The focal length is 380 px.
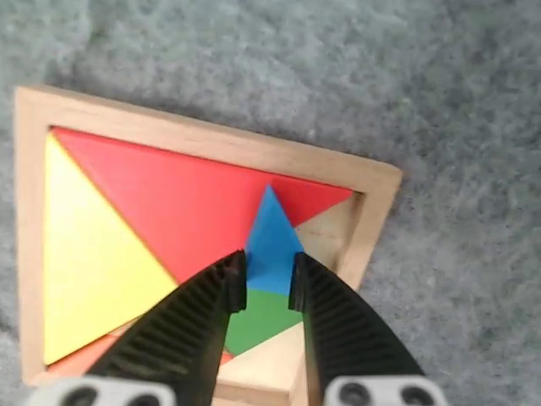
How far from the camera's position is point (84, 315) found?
151mm

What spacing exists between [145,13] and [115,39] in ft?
0.042

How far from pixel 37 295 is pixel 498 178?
0.572 feet

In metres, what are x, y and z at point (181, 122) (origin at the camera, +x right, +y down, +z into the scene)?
(-0.027, -0.024, 0.123)

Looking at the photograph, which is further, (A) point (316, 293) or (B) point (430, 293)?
(B) point (430, 293)

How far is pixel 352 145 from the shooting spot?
0.131m

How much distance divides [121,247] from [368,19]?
11.2 cm

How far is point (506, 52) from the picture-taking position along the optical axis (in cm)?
11.9

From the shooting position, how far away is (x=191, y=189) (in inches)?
5.15

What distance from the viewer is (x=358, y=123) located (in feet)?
0.422

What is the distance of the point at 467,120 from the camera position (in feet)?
0.418

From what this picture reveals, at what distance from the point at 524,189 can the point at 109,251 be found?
0.491ft

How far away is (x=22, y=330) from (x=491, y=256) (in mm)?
186

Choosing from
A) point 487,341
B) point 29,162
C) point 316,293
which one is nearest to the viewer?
point 316,293

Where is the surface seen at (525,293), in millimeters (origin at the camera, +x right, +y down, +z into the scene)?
(102, 38, 151)

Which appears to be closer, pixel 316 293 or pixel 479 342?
pixel 316 293

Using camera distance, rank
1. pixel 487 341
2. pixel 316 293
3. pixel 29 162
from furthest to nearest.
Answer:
1. pixel 487 341
2. pixel 29 162
3. pixel 316 293

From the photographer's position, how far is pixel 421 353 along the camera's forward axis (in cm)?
16.4

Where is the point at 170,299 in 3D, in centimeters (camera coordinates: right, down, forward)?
(-2.5, 2.7, 10.1)

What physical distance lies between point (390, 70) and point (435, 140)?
0.029m

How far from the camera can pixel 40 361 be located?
16.0cm

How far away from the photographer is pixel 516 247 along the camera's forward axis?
14.4 centimetres

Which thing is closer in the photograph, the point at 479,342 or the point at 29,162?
the point at 29,162
